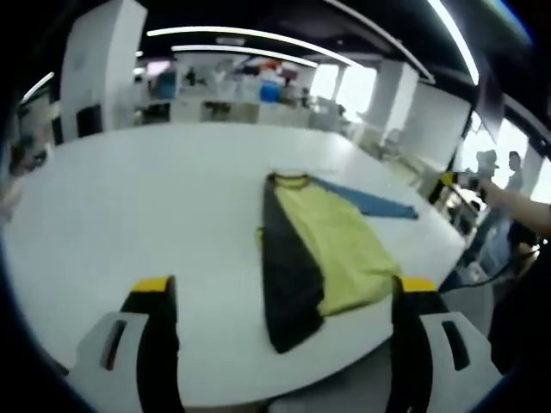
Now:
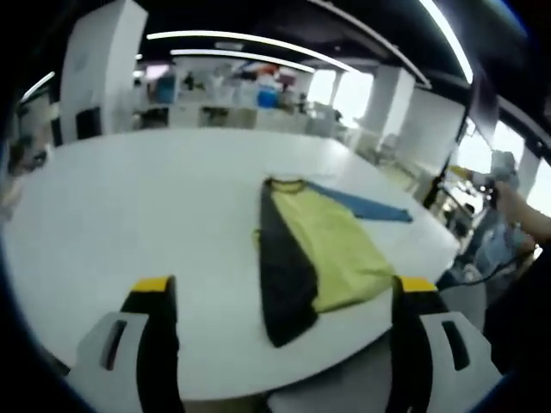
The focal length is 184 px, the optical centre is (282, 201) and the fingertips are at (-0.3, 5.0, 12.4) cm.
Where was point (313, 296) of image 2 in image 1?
[319, 299]
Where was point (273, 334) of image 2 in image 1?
[276, 339]
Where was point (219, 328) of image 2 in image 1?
[219, 331]
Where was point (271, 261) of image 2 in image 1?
[274, 260]
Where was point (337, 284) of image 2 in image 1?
[342, 284]
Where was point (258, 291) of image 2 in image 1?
[261, 292]
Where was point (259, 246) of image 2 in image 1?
[262, 245]
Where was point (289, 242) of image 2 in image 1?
[294, 240]
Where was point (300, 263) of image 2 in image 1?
[305, 264]
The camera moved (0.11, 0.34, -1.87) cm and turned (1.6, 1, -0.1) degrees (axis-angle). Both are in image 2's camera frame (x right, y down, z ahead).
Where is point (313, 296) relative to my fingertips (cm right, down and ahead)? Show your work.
Match in image 1: (319, 299)
Lens distortion: too large to triangulate
Depth ≈ 26.6 cm
Right of the camera ≈ 5.1 cm
Down from the camera ≈ 15.3 cm
From the fingertips = (right, down, depth) − fingertips = (5.1, 15.3, 26.6) − (-0.3, 5.0, 12.4) = (5.4, 10.3, 14.2) cm
Would closing now pinch that exact spot? no
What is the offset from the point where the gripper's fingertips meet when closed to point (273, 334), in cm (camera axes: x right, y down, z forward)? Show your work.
Match in image 1: (276, 339)
Lens distortion: too large to triangulate
Depth ≈ 21.5 cm
Right of the camera ≈ -1.2 cm
Down from the camera ≈ 19.2 cm
From the fingertips = (right, down, depth) − fingertips = (-1.2, 19.2, 21.5) − (-0.3, 5.0, 12.4) = (-0.9, 14.2, 9.1) cm
Would closing now pinch that exact spot? no
